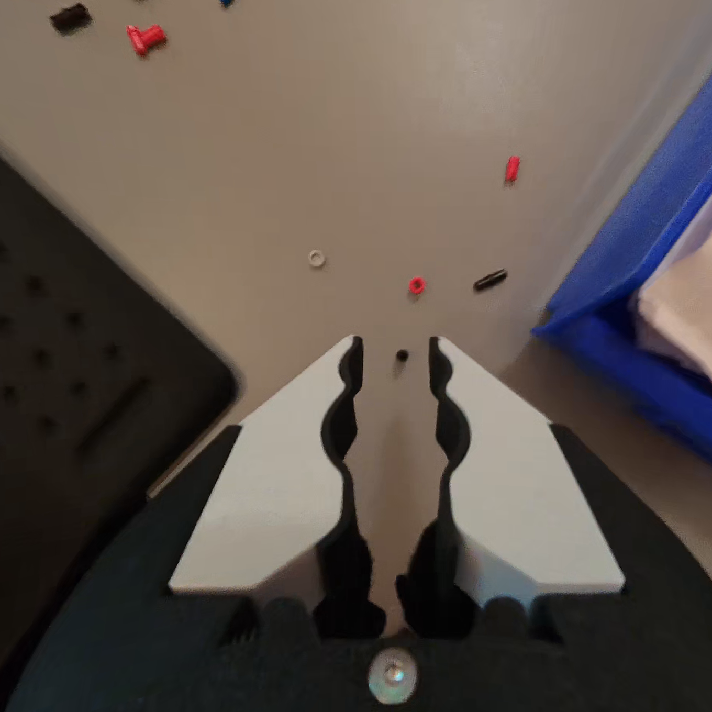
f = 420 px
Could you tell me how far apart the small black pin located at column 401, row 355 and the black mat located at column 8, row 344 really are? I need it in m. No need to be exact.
They're about 0.18m apart.

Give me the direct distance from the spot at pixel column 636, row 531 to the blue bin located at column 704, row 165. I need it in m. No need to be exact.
The distance is about 0.11m.

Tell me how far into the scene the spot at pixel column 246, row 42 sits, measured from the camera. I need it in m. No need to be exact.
Approximately 0.21m.

